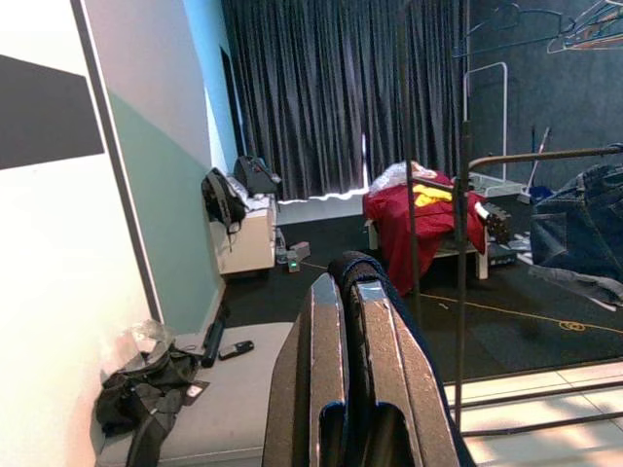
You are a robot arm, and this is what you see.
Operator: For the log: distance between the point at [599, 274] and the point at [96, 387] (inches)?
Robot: I get 49.1 inches.
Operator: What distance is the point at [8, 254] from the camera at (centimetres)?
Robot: Around 73.0 centimetres.
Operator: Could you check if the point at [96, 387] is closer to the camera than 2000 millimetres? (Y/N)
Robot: Y
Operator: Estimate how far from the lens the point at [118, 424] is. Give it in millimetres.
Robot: The depth is 927 millimetres.
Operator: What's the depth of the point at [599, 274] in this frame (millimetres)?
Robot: Maybe 948 millimetres.
